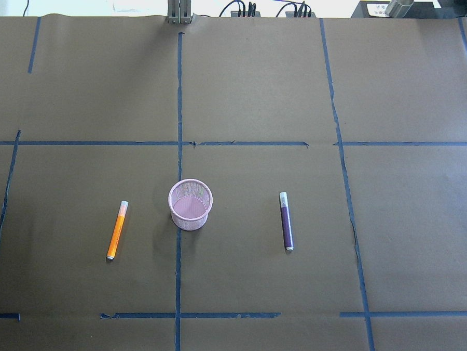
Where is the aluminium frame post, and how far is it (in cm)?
(179, 11), 98.9 cm
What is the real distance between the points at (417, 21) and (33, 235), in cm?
119.0
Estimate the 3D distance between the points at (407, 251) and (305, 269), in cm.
23.8
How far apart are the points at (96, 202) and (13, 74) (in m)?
0.44
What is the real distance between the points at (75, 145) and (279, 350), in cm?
65.5
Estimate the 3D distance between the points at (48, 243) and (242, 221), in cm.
43.9
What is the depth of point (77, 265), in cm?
79.2
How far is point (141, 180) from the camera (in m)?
0.86
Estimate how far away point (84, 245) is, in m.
0.81
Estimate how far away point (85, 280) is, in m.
0.78
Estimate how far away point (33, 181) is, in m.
0.86
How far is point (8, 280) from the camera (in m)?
0.78
